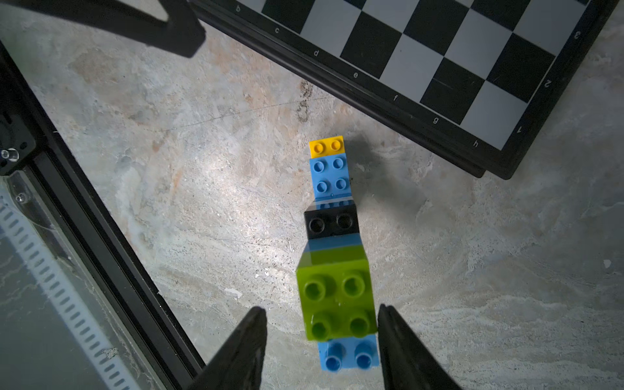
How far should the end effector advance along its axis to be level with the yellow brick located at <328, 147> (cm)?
11.2 cm
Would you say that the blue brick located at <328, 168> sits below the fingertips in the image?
no
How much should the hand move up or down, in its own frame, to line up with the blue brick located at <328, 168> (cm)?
2.8 cm up
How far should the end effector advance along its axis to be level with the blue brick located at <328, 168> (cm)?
9.7 cm
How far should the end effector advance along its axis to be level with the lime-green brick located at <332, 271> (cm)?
0.7 cm
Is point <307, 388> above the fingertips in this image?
no
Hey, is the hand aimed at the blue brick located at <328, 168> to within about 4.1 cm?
yes
